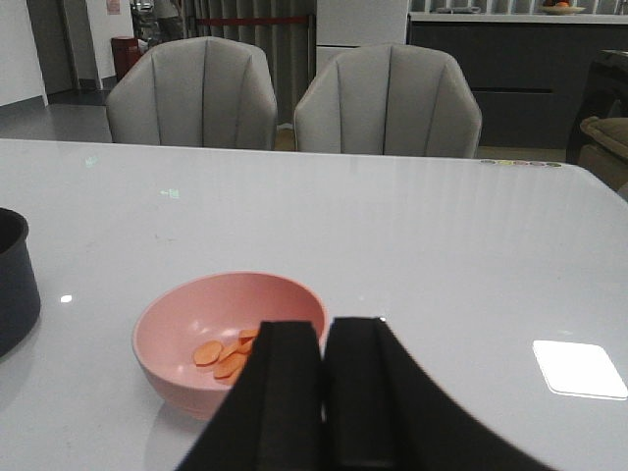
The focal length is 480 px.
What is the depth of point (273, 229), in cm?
60.4
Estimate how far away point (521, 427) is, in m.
0.328
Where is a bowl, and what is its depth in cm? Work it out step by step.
Pixel: (210, 308)
Edges: (148, 381), (298, 282)
Size in pixels = sqrt((298 - 148)^2 + (381 - 282)^2) = 180 px
Real size: about 13.2 cm
Depth = focal length * real size / size in pixels = 480 * 13.2 / 180 = 35.2 cm
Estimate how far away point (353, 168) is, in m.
0.816
